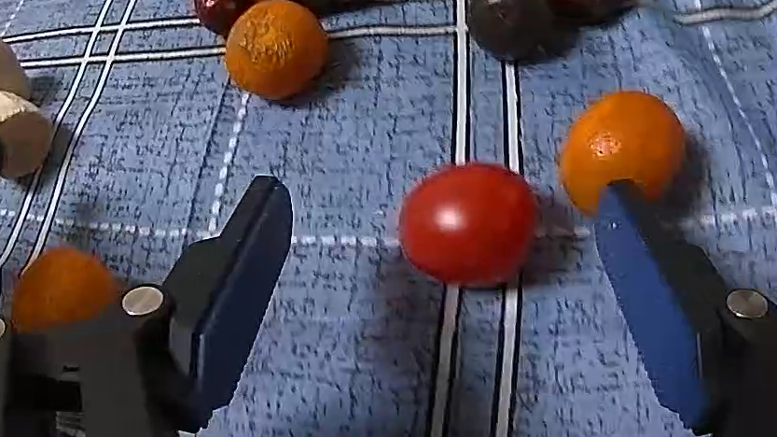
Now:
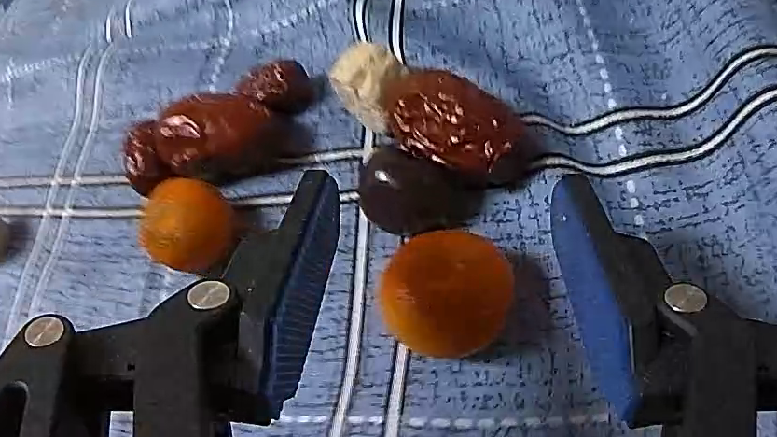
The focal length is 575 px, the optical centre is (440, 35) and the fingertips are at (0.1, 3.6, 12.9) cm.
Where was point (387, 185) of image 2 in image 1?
[502, 5]
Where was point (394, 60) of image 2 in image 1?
out of view
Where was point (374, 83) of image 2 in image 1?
out of view
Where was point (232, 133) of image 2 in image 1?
out of view
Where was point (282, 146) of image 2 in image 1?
out of view
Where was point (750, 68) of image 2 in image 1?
out of view
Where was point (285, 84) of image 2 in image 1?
out of view
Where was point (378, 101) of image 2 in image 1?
out of view
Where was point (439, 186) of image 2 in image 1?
[543, 15]
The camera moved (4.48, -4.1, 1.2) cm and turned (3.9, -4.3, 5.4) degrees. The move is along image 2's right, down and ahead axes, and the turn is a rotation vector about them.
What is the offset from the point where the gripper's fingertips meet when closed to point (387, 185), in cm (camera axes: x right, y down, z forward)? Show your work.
Same point in image 1: (502, 5)
Lens distortion: small
Corrected for the turn = (502, 5) rotated by (-3.9, 4.3, -5.4) degrees = (545, 36)
Shift in x = 545 - 387 = 158 px
Pixels from centre = 545 - 440 = 105 px
Depth = (focal length * move right - pixels from centre * move ahead) / shift = (575 * 4.48 - 105 * 1.2) / 158 = (2576 - 126) / 158 = 2450 / 158 = 15.5 cm
Right of the camera = (x - centre x) * depth / focal length = (387 - 440) * 15.5 / 575 = -1.4 cm
Down from the camera = (y - centre y) * depth / focal length = (185 - 35) * 15.5 / 575 = 4.0 cm
From the fingertips = (right, down, depth) - fingertips = (-1.4, 4.0, 15.5) - (0.1, 3.6, 12.9) = (-1.5, 0.4, 2.6) cm
Between the fingers? no
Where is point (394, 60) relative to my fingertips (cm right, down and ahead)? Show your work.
Same point in image 1: out of view, so can't triangulate
Estimated depth: about 18.0 cm
Right of the camera = (x - centre x) * depth / focal length = (394 - 440) * 18.0 / 575 = -1.4 cm
Down from the camera = (y - centre y) * depth / focal length = (60 - 35) * 18.0 / 575 = 0.8 cm
From the fingertips = (right, down, depth) - fingertips = (-1.4, 0.8, 18.0) - (0.1, 3.6, 12.9) = (-1.5, -2.8, 5.1) cm
Between the fingers? no
